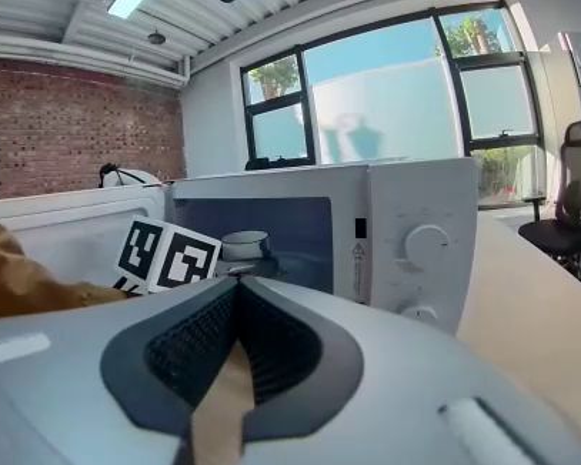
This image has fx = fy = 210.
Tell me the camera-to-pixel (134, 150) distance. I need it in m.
2.31 m.

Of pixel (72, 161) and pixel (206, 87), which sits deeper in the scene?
Pixel (206, 87).

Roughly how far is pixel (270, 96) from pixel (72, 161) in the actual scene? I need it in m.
2.69 m.

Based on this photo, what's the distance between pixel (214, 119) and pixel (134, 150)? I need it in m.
1.24 m.

